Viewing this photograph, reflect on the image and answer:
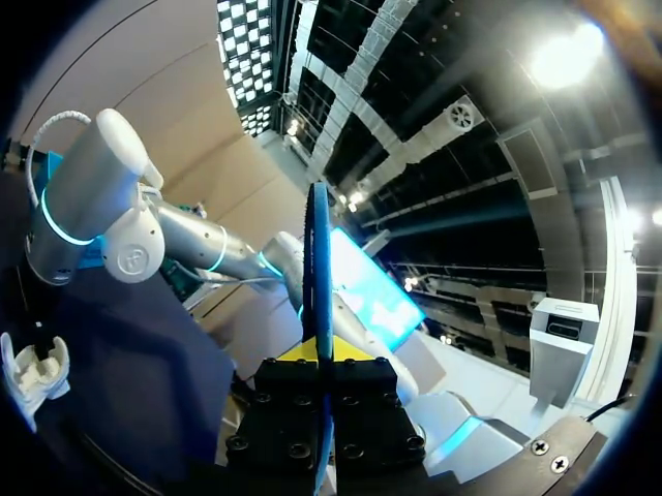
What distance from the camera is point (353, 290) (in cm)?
163.5

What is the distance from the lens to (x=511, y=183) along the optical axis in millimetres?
2818

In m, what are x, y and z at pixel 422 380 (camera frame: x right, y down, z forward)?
(1.088, 1.486, 2.066)

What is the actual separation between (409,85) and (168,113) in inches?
154.87

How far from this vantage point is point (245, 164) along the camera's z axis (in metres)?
2.324

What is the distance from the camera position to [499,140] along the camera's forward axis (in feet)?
8.178

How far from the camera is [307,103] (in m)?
5.413

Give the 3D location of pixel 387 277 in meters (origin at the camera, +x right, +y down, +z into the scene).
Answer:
(0.445, 0.185, 1.622)

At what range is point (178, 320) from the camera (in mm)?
722

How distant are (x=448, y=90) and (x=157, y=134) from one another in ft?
13.883

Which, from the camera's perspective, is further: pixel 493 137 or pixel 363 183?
pixel 363 183

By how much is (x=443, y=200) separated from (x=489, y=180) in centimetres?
138.9

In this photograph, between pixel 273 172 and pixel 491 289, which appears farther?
pixel 491 289

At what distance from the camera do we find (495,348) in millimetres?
5344

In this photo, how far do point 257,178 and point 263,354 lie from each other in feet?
6.339

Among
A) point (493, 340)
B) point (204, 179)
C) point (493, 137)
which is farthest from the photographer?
point (493, 340)

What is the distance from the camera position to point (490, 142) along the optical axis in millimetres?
2669
